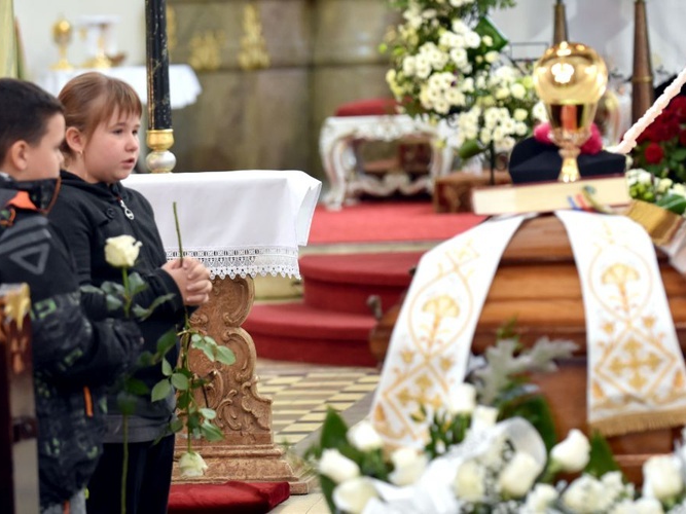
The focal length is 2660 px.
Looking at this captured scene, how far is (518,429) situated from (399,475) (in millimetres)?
205

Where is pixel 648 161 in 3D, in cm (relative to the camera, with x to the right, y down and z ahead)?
(135, -42, 1176)

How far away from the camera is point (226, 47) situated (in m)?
23.5

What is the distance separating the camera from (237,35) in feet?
76.9

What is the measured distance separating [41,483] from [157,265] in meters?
1.28

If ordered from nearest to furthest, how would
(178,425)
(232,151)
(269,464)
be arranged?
(178,425)
(269,464)
(232,151)

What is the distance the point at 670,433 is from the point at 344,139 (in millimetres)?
17094

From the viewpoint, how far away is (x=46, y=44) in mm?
23732

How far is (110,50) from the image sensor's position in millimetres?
22883

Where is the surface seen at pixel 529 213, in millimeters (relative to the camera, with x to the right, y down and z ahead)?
(331, -78, 4737)

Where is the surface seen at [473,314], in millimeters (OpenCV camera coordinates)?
(213, 93, 4337)

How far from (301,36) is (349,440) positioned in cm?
1980

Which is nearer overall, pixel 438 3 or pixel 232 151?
pixel 438 3

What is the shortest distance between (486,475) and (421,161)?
19.2 metres

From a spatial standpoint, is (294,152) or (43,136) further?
(294,152)

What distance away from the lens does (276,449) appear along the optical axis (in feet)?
28.8

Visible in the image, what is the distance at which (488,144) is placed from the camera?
14.6 metres

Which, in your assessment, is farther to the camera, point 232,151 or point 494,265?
point 232,151

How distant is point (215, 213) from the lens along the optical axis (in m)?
8.16

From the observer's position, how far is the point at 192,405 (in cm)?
640

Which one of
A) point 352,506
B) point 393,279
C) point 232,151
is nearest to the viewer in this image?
point 352,506

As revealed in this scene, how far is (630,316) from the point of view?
4286 millimetres

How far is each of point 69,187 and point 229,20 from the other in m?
17.7
